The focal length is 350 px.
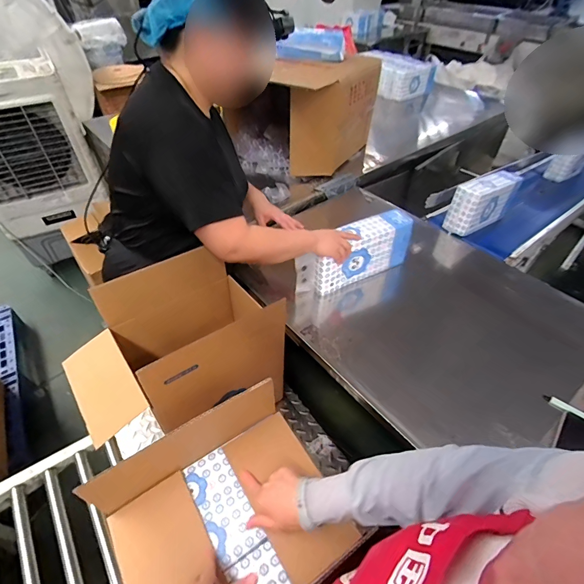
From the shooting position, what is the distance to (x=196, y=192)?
0.705m

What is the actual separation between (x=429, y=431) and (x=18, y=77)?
7.352 ft

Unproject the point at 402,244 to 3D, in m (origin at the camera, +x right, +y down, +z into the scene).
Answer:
(0.352, -0.152, 1.097)

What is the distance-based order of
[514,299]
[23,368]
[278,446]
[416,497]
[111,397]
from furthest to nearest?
1. [23,368]
2. [514,299]
3. [111,397]
4. [278,446]
5. [416,497]

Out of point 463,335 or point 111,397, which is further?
point 463,335

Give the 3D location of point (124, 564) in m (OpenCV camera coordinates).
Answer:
(-0.254, 0.413, 0.523)

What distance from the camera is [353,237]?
97.0 cm

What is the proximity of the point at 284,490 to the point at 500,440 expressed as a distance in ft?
1.731

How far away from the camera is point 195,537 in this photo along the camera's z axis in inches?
21.89

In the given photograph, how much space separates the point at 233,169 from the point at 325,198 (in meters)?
0.617

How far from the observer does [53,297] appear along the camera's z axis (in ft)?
6.959

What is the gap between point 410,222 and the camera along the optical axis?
1.061 meters

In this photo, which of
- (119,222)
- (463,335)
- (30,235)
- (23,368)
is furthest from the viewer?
(30,235)

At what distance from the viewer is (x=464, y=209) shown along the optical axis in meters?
1.232

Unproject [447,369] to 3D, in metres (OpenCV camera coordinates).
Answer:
(0.660, 0.329, 1.468)

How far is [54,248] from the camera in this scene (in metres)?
2.171

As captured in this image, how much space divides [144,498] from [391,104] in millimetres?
2529

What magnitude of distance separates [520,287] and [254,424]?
1.073m

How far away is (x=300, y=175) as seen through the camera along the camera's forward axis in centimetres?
148.6

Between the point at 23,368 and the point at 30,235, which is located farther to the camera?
the point at 30,235

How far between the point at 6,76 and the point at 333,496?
221.2 cm

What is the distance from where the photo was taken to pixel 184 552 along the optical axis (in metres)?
0.540

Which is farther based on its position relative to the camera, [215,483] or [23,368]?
[23,368]
